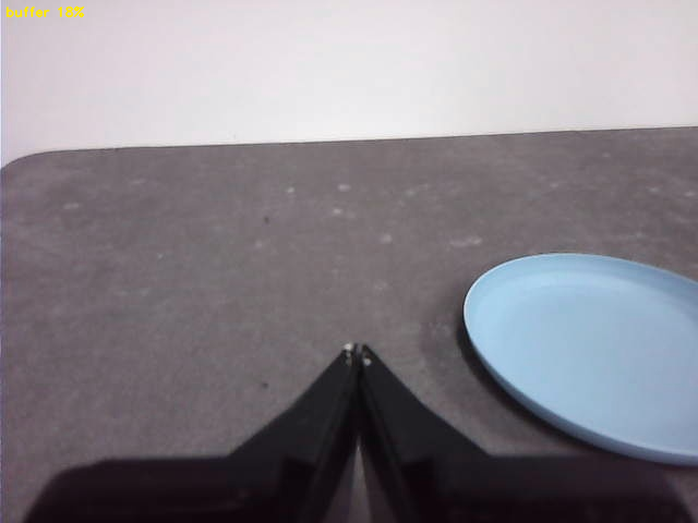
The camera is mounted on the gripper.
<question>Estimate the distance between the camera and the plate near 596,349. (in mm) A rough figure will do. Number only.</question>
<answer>342</answer>
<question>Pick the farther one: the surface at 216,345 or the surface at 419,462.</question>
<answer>surface at 216,345</answer>
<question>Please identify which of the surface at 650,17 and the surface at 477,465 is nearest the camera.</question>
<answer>surface at 477,465</answer>
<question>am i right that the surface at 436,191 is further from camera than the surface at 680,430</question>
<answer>yep</answer>
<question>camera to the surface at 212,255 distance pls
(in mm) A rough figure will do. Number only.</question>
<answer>457</answer>
